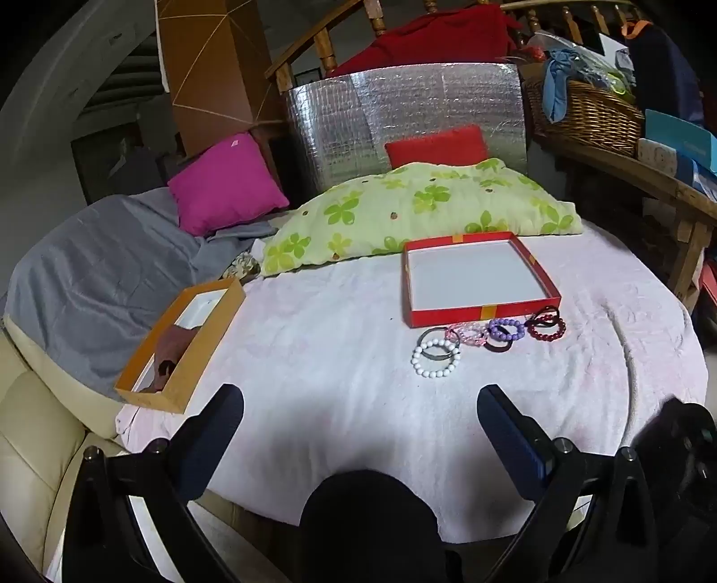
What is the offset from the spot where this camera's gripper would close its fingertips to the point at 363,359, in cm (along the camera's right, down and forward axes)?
(0.9, 4.4, 28.5)

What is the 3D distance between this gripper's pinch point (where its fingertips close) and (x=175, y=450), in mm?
89

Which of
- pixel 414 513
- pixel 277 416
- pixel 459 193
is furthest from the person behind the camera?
pixel 459 193

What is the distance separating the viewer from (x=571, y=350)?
0.320 meters

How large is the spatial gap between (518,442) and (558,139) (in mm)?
1042

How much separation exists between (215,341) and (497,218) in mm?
712

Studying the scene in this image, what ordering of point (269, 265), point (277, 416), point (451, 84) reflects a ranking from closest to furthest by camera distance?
1. point (277, 416)
2. point (269, 265)
3. point (451, 84)

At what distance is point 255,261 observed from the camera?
0.749 m

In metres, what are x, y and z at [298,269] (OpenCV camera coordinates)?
(-0.160, -0.104, 0.721)

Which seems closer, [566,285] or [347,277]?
[566,285]

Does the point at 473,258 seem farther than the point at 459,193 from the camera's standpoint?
No

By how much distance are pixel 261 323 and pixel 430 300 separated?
34.7cm

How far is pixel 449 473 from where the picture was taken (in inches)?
10.16

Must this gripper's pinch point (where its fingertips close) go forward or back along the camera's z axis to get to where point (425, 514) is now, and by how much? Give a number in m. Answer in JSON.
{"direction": "forward", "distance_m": 0.077}

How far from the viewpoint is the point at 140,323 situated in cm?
52.3

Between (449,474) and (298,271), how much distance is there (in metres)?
0.593

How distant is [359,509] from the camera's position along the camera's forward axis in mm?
209

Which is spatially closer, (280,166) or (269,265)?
(269,265)

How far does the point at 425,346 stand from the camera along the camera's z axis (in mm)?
398

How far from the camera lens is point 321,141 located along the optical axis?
3.474ft

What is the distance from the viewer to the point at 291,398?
387 mm

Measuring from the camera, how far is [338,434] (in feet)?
1.074

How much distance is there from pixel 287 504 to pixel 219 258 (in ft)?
2.263

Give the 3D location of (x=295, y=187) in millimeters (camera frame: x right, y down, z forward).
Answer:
(-284, -552, 1149)

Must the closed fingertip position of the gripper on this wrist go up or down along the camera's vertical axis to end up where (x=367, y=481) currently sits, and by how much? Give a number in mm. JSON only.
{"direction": "down", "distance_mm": 153}

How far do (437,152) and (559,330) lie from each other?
0.903 meters

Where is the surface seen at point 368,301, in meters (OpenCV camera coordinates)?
(0.020, -0.013, 0.530)
